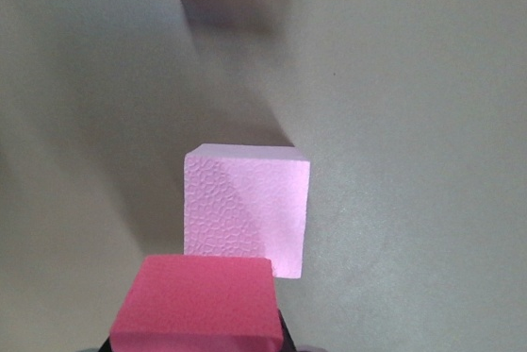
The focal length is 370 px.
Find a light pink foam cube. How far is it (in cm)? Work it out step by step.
Position in the image: (249, 207)
Opposite edges: (184, 204), (306, 214)
Apparent span = √((306 - 184)² + (214 - 204)²) = 122 px
Actual span ≈ 5.9 cm
Distance = focal length × actual span / apparent span = 370 × 5.9 / 122 = 17.9 cm
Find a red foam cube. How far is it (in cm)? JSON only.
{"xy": [199, 326], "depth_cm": 12.3}
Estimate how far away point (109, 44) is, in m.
0.227
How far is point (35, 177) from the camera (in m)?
0.249
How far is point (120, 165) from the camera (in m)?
0.242
